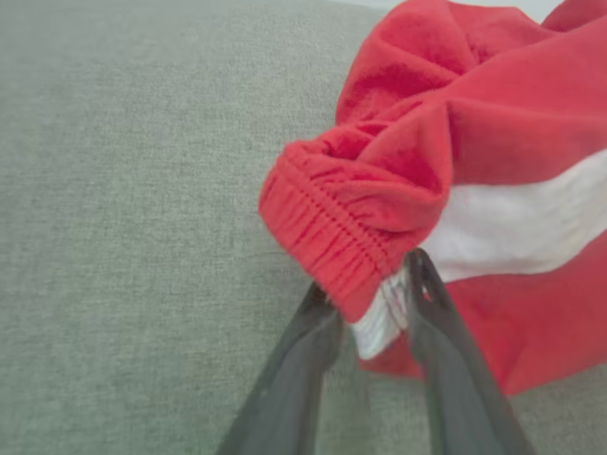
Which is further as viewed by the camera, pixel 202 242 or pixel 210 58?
pixel 210 58

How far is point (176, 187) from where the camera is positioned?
177mm

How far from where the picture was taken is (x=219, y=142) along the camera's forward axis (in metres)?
0.190

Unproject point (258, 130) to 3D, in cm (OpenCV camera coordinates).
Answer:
(-2.2, -5.0, 19.5)

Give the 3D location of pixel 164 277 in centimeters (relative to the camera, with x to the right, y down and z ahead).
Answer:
(-5.3, 2.0, 15.0)

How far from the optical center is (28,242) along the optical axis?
0.509 ft

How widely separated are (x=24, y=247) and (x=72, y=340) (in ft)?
0.156

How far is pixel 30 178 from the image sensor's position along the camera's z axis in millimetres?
171

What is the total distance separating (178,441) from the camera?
0.354ft

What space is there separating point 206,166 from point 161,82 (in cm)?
5.9

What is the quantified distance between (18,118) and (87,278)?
86 millimetres

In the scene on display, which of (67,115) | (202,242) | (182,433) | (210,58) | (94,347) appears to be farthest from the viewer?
(210,58)

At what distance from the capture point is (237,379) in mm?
124

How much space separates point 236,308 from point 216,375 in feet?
0.080

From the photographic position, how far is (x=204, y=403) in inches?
4.63

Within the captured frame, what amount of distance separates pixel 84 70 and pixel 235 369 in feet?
0.542

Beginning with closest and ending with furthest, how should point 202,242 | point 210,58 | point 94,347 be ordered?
1. point 94,347
2. point 202,242
3. point 210,58

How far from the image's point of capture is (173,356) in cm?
12.9

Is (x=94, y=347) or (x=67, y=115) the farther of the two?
(x=67, y=115)

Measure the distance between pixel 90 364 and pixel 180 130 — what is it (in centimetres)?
11.7

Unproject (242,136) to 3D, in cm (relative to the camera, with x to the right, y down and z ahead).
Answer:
(-3.0, -4.6, 19.3)

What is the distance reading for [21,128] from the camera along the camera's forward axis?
0.588 feet

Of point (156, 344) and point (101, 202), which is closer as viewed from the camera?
point (156, 344)
